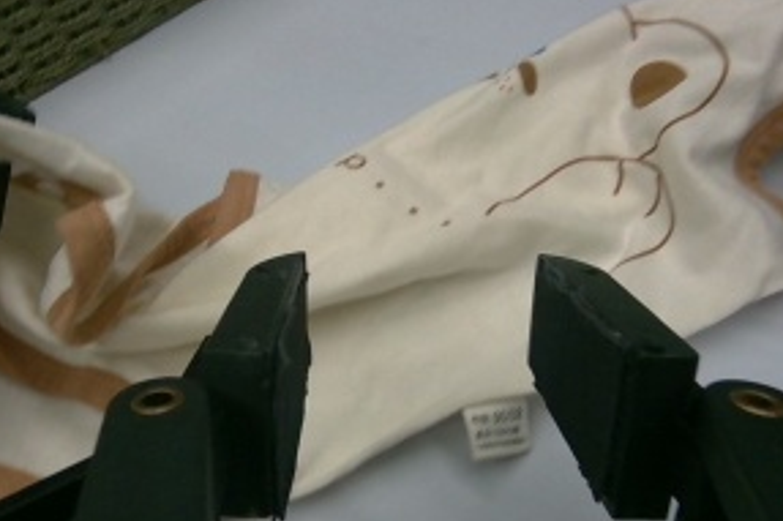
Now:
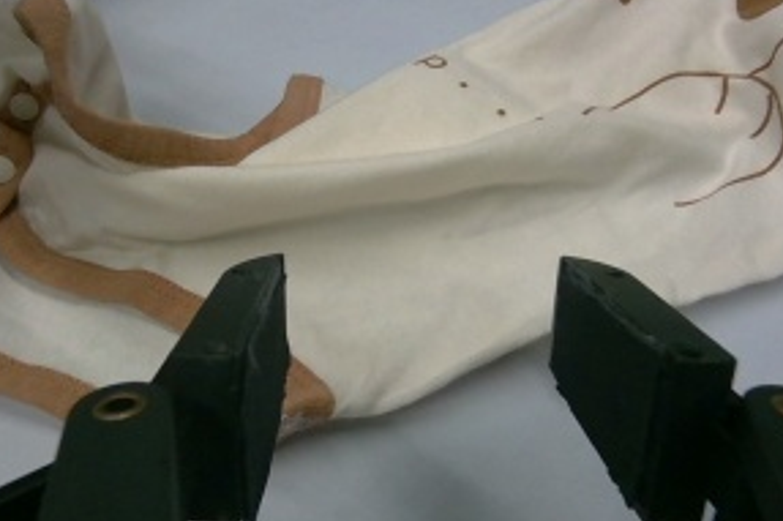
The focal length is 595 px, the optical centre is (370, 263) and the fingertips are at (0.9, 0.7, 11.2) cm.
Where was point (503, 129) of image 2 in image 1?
[415, 228]
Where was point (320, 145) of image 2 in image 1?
[251, 252]
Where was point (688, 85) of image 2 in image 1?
[589, 170]
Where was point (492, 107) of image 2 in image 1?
[405, 206]
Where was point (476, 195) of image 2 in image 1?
[391, 290]
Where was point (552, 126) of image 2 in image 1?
[460, 222]
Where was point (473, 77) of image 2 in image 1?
[389, 175]
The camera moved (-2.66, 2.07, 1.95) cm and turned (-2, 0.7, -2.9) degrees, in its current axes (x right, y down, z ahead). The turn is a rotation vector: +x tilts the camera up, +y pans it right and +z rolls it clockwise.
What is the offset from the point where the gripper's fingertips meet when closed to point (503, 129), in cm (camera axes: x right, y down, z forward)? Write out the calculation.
Match in image 1: (415, 228)
Lens distortion: small
Corrected for the turn = (415, 228) rotated by (2, -0.7, 2.9) degrees = (410, 209)
Disparity in x = 410 - 503 = -93 px
Pixels from centre = 410 - 370 = 40 px
Depth = (focal length * move right - pixels from centre * move ahead) / disparity = (595 * (-2.66) - 40 * 1.95) / (-93) = (-1582.7 - 78) / (-93) = -1660.7 / (-93) = 17.9 cm
Right of the camera = (x - centre x) * depth / focal length = (503 - 370) * 17.9 / 595 = 4.0 cm
Down from the camera = (y - centre y) * depth / focal length = (129 - 263) * 17.9 / 595 = -4.0 cm
Offset = (right, down, depth) - fingertips = (4.0, -4.0, 17.9) - (0.9, 0.7, 11.2) = (3.1, -4.7, 6.7) cm
Would closing now pinch that exact spot? no
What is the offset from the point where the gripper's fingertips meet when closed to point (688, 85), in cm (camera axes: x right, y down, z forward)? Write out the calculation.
Match in image 1: (589, 170)
Lens distortion: small
Corrected for the turn = (589, 170) rotated by (2, -0.7, 2.9) degrees = (587, 160)
Disparity in x = 587 - 688 = -101 px
Pixels from centre = 587 - 370 = 217 px
Depth = (focal length * move right - pixels from centre * move ahead) / disparity = (595 * (-2.66) - 217 * 1.95) / (-101) = (-1582.7 - 423.15) / (-101) = -2005.85 / (-101) = 19.9 cm
Right of the camera = (x - centre x) * depth / focal length = (688 - 370) * 19.9 / 595 = 10.6 cm
Down from the camera = (y - centre y) * depth / focal length = (85 - 263) * 19.9 / 595 = -6.0 cm
Offset = (right, down, depth) - fingertips = (10.6, -6.0, 19.9) - (0.9, 0.7, 11.2) = (9.7, -6.7, 8.7) cm
Would closing now pinch that exact spot? no
